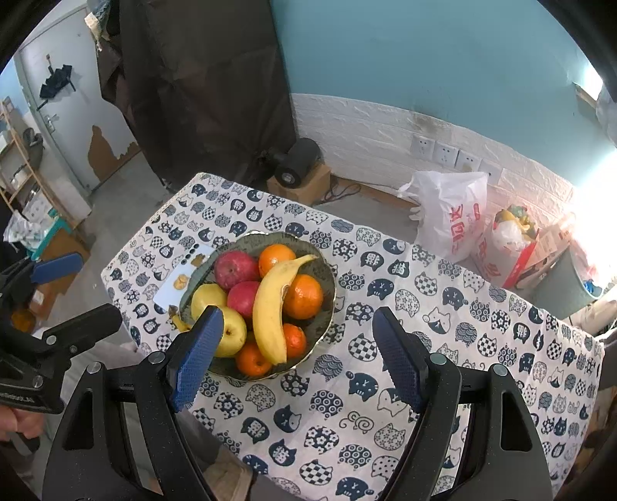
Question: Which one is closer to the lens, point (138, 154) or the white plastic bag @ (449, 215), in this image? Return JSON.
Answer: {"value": "white plastic bag @ (449, 215)"}

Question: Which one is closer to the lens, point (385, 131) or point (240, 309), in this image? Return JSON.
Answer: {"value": "point (240, 309)"}

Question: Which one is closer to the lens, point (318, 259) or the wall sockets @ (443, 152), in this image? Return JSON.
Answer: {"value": "point (318, 259)"}

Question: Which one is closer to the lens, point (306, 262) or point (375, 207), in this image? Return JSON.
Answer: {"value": "point (306, 262)"}

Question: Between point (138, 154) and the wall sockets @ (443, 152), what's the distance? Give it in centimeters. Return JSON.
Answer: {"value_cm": 263.3}

